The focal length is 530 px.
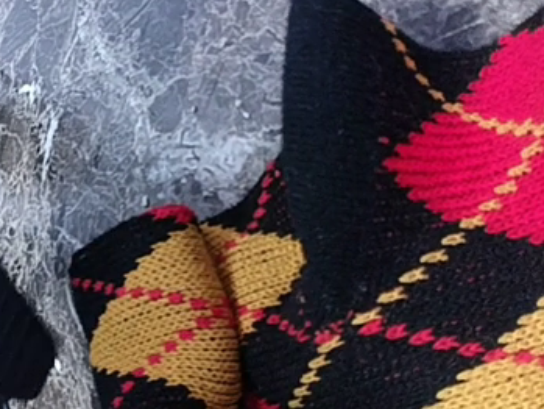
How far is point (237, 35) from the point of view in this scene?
0.428ft

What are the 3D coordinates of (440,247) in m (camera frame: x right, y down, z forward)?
(0.024, 0.006, 0.073)

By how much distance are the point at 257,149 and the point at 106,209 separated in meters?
0.061

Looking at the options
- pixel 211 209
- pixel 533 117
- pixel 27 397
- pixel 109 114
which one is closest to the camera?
pixel 533 117

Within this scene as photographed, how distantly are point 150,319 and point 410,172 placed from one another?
0.051 metres

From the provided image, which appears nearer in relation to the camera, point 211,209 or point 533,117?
point 533,117

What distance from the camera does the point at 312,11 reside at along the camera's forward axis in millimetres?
75

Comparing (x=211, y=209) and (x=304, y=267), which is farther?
(x=211, y=209)

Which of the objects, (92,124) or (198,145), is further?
(92,124)

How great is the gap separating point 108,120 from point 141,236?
0.081 meters

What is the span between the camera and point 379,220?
0.076 m

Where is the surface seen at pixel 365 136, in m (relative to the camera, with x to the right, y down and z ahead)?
(0.013, -0.009, 0.075)

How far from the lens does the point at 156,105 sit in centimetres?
14.8

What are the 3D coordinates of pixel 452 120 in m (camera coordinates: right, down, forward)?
(0.027, -0.012, 0.076)

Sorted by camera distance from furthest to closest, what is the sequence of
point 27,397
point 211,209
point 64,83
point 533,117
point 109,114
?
point 64,83 > point 109,114 > point 211,209 > point 27,397 > point 533,117

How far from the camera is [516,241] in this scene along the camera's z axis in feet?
0.223

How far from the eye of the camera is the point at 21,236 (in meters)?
0.197

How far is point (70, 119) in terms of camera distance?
18.8cm

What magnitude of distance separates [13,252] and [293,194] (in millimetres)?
163

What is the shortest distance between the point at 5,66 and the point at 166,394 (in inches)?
9.92

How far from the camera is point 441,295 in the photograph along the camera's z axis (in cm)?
7.1

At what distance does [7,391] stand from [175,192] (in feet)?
0.210

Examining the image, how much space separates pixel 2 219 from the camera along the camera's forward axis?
0.217 meters
